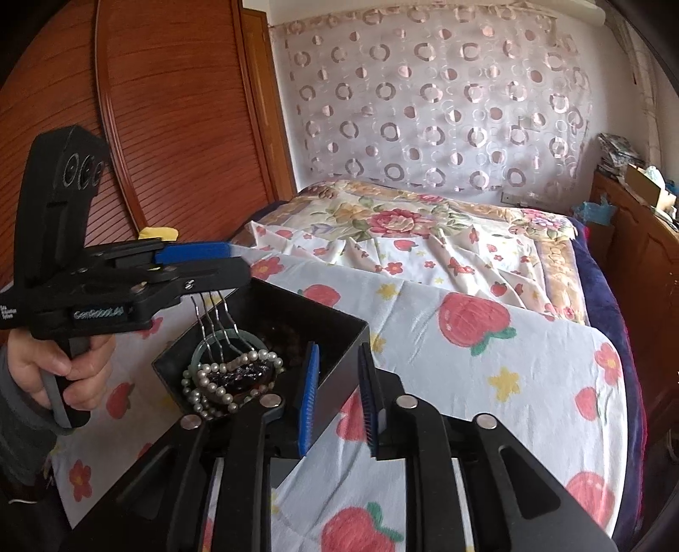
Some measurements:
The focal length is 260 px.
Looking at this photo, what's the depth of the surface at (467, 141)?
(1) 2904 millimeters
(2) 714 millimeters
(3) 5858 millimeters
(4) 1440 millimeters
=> 4
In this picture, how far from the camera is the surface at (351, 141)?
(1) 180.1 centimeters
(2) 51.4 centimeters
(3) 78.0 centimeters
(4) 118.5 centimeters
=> 1
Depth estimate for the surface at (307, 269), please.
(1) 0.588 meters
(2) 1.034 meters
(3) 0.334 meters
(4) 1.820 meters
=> 3
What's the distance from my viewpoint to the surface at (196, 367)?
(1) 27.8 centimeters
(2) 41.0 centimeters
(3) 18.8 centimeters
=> 3
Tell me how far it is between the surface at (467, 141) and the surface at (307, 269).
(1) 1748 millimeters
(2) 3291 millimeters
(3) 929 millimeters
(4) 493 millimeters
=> 1
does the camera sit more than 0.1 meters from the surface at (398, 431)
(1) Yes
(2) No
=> 2
